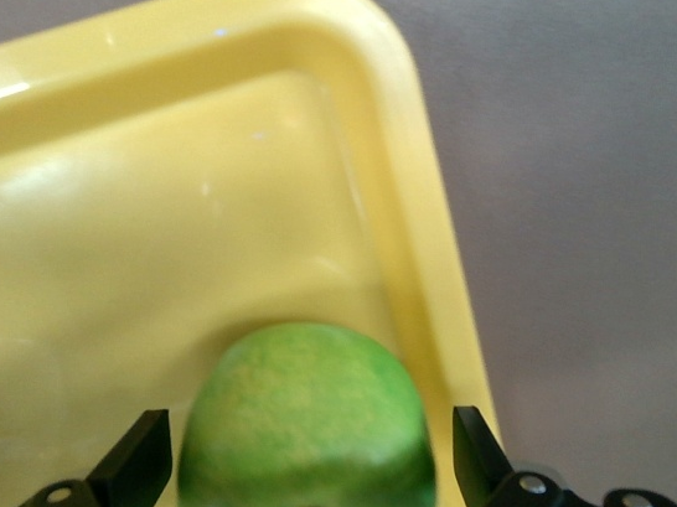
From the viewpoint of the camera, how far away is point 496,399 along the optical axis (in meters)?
0.205

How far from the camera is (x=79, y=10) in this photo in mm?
148

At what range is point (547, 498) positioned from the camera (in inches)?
3.92

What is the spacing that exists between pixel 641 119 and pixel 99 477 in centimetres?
20.9

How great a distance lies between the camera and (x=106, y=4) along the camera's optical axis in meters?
0.148

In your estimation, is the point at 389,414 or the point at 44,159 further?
the point at 44,159

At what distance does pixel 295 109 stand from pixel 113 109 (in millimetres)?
57

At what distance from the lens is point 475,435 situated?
12.9cm

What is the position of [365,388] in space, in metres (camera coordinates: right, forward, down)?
(0.007, 0.131, 0.037)

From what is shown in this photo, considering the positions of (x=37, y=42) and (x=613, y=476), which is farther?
(x=613, y=476)

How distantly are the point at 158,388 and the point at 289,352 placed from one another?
7.3 cm

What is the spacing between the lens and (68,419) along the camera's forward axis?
182mm

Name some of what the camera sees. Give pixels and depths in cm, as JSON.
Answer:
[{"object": "apple", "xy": [306, 430], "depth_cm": 12.2}]

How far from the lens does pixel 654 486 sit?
228mm

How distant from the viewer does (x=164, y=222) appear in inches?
6.50

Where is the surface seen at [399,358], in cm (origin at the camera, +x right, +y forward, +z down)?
(2.4, 18.7, 4.1)

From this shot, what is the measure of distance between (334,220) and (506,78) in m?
0.079

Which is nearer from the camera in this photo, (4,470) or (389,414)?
(389,414)
